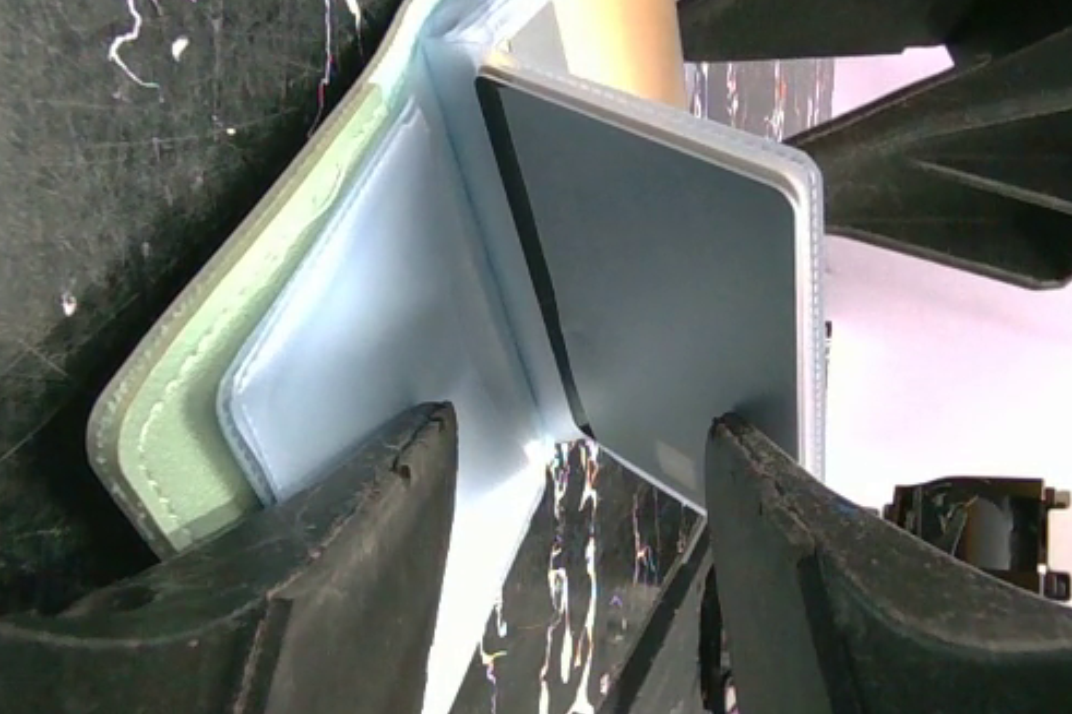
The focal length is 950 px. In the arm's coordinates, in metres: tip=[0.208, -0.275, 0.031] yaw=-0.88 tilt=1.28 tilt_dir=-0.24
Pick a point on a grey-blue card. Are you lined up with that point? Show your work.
Grey-blue card: at (673, 276)
Where the gripper would land if it went straight down: (426, 407)
Error right in the image ~ -0.005 m (as if seen from straight overhead; perspective puts the point's pixel right of the landing spot)
Error up in the image ~ 0.027 m
Image right, in the arm's axes = (cos(yaw), sin(yaw)) = (cos(-0.88), sin(-0.88)) = (0.637, -0.771)
Image up, in the arm's axes = (-sin(yaw), cos(yaw)) = (0.771, 0.637)
Move = error right * image right + error up * image up = -0.005 * (0.637, -0.771) + 0.027 * (0.771, 0.637) = (0.018, 0.021) m
Target = tip + move = (0.208, -0.275) + (0.018, 0.021) = (0.226, -0.254) m
Distance to move = sqrt(0.018**2 + 0.021**2) = 0.028 m
Lined up (within 0.02 m)? 0.028 >= 0.02, so no
